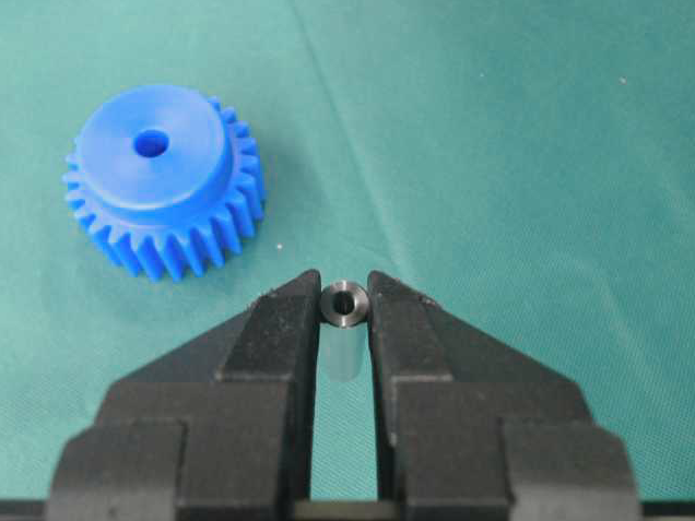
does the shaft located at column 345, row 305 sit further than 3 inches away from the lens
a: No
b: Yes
b: Yes
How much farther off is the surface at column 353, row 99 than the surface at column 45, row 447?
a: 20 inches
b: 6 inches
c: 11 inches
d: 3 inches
d: 3 inches
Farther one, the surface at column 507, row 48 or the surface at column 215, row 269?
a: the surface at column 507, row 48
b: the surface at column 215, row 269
a: the surface at column 507, row 48
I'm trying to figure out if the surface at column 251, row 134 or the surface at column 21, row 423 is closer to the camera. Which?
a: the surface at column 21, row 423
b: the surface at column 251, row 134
a: the surface at column 21, row 423
